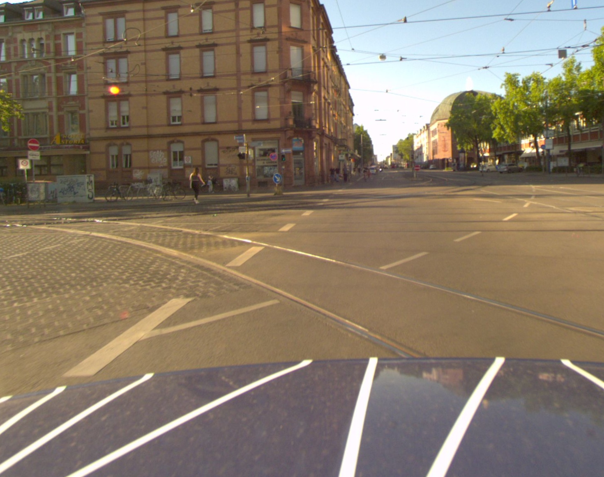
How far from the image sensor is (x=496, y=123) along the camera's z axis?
220ft

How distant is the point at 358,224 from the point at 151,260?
204 inches

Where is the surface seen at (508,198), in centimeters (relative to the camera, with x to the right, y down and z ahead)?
(489, -89, 806)

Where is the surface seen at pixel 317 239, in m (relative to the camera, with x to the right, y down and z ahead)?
(0.43, 0.00, 8.62)

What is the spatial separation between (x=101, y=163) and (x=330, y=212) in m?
29.3

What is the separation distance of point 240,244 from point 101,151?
32278mm

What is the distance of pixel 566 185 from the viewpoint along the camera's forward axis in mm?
9810

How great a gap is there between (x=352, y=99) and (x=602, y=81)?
143 feet

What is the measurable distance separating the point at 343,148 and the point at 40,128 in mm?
30125

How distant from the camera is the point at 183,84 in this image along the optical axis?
105 feet

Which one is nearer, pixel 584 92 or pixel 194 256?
pixel 194 256

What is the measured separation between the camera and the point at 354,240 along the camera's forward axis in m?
8.34

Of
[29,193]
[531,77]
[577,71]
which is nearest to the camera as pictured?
[29,193]

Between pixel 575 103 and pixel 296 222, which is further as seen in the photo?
pixel 575 103

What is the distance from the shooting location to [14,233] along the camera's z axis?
12.5 m

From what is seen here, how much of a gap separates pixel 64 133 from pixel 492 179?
122ft

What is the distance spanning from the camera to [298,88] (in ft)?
96.8

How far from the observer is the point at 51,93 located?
36265 mm

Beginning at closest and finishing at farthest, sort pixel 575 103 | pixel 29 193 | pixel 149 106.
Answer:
pixel 29 193 < pixel 149 106 < pixel 575 103

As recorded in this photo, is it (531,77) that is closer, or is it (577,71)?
(577,71)

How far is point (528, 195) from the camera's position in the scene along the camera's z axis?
8.40 meters

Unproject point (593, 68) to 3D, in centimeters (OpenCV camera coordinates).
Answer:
(3013, -1715, 3154)

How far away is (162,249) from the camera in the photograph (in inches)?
343
